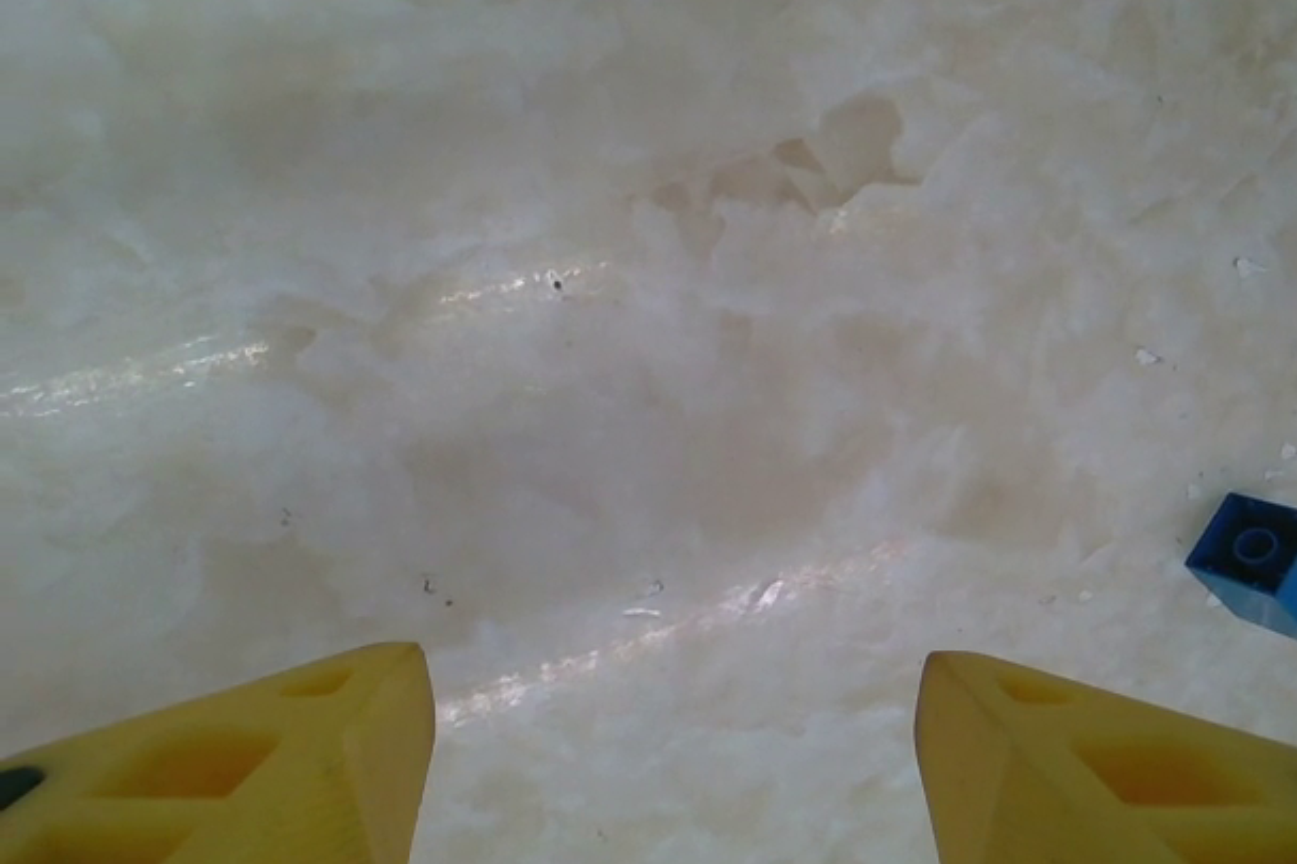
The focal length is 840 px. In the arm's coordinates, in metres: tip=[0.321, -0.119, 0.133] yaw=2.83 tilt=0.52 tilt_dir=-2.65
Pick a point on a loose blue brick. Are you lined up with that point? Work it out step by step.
Loose blue brick: pixel (1276, 572)
Spot straight below the gripper: (494, 482)
Error right in the picture: about 0.242 m
Error up in the picture: about -0.041 m
Picture right, in the arm's axes = (cos(yaw), sin(yaw)) = (cos(2.83), sin(2.83)) = (-0.952, 0.307)
Picture up, in the arm's axes = (-sin(yaw), cos(yaw)) = (-0.307, -0.952)
Move = error right * picture right + error up * picture up = 0.242 * (-0.952, 0.307) + (-0.041) * (-0.307, -0.952) = (-0.218, 0.113) m
New position = tip + move = (0.321, -0.119) + (-0.218, 0.113) = (0.103, -0.006) m
Length of the move = sqrt((-0.218)^2 + 0.113^2) = 0.246 m
Lined up (within 0.02 m)? 0.246 >= 0.02, so no
